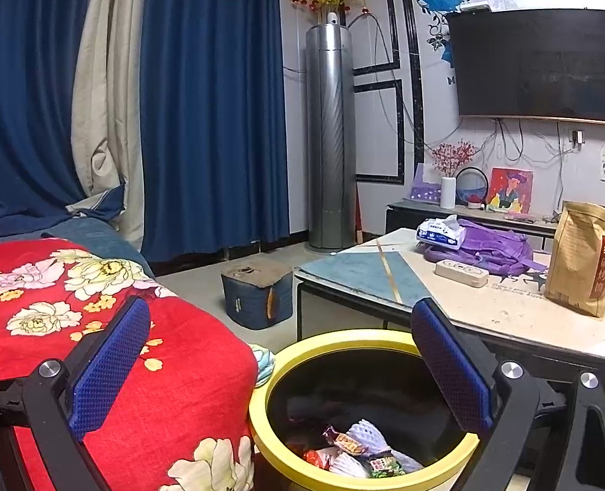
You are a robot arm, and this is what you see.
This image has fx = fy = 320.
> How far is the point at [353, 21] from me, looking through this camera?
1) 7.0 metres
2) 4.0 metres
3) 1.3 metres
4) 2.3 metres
4)
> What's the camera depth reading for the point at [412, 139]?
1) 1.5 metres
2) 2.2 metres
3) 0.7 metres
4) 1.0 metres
2)
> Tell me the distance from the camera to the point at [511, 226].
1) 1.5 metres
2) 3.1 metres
1)
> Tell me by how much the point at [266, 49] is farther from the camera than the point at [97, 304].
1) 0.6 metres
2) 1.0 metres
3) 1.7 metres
3)
